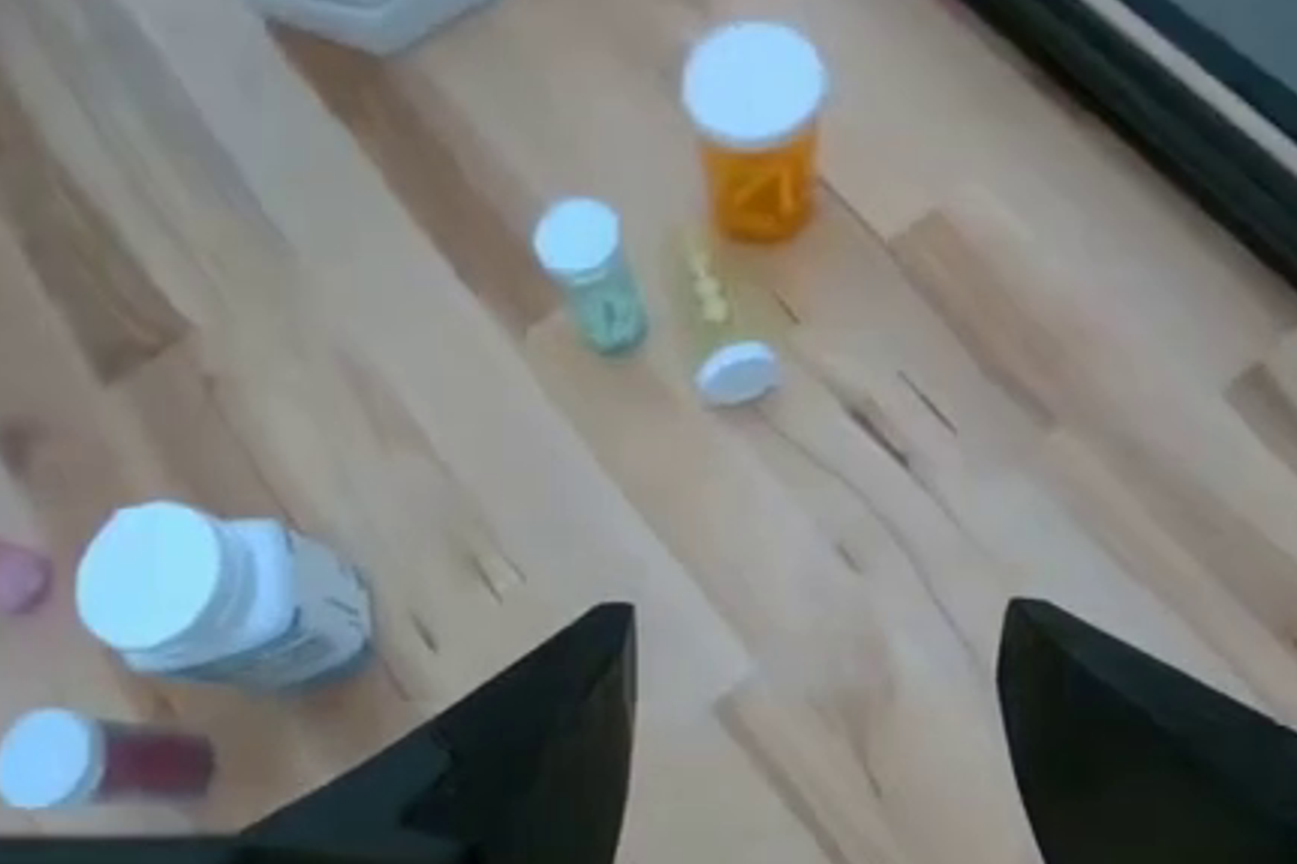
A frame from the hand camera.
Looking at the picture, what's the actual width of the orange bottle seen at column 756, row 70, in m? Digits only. 0.037
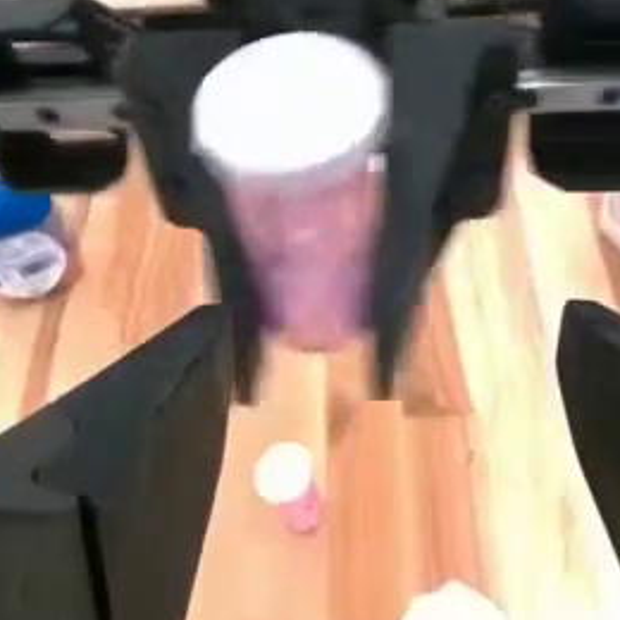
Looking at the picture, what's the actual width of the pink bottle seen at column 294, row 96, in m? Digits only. 0.025
